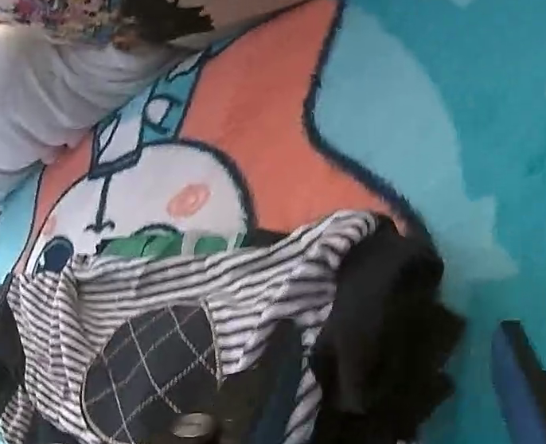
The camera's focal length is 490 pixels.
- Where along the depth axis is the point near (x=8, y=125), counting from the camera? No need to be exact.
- 46 cm
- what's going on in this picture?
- a crumpled piece of clothing is lying on a bright, fuzzy surface with a cartoon character on it, with some pale fabric off to the left.
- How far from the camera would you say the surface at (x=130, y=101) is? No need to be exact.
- 47 cm
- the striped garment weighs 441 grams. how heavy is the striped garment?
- 441 grams
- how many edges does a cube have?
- twelve edges
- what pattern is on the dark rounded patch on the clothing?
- it has light crisscrossing lines that form a diamond grid.
